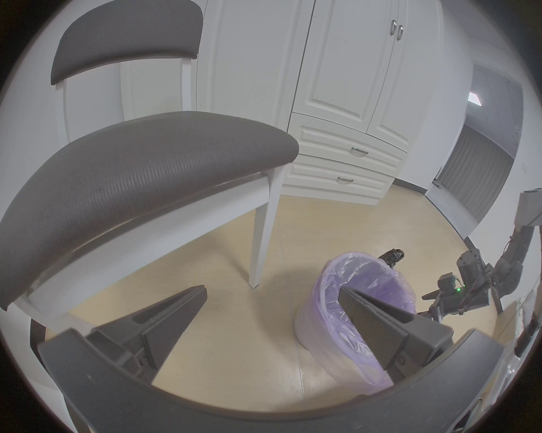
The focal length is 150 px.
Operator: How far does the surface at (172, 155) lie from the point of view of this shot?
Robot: Looks like 0.080 m.
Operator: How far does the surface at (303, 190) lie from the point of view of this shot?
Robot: Looks like 0.847 m.
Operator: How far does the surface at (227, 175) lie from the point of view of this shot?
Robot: Looks like 0.101 m.
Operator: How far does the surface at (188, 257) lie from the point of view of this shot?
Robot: Looks like 0.479 m.
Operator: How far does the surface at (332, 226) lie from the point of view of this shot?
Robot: Looks like 0.725 m.
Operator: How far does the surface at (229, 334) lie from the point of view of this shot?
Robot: Looks like 0.327 m.
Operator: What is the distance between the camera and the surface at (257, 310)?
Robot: The camera is 0.393 m from the surface at (257, 310).
